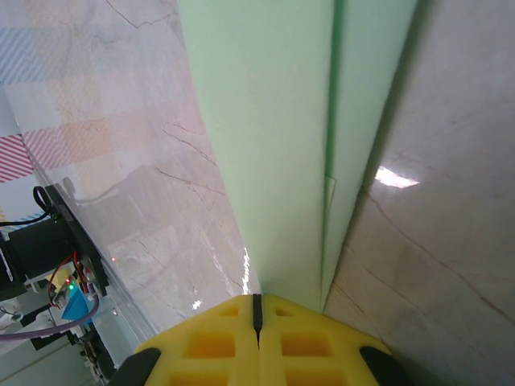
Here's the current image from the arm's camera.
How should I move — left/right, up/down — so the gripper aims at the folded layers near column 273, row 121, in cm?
0.3 cm right, then 5.7 cm up
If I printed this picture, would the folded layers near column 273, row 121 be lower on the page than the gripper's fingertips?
no
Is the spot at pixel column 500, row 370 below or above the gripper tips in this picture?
below
